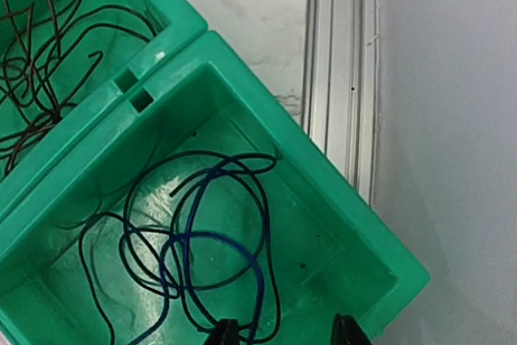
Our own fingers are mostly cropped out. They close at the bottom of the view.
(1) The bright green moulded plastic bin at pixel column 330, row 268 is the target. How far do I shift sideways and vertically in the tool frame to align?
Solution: 0.024 metres to the right and 0.057 metres down
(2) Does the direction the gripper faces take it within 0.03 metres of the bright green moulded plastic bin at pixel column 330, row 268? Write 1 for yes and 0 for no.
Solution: 0
